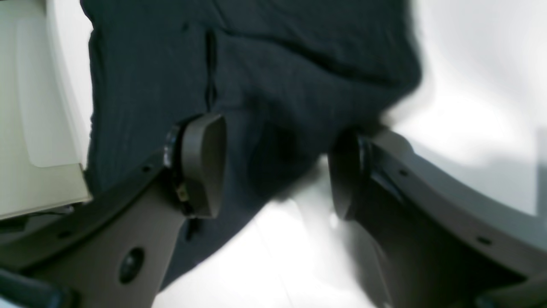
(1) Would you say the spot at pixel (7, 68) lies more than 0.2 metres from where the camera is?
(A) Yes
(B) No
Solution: (A)
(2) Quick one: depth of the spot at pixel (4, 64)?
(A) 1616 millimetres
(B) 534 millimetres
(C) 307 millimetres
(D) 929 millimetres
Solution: (B)
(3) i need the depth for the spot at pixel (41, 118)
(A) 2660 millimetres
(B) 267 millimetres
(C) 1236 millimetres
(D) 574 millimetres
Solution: (D)
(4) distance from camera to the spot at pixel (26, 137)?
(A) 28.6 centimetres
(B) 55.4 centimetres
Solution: (B)
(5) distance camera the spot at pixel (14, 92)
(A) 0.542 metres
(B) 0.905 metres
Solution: (A)
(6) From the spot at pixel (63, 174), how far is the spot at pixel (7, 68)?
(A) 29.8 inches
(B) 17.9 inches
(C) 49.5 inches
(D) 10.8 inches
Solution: (D)
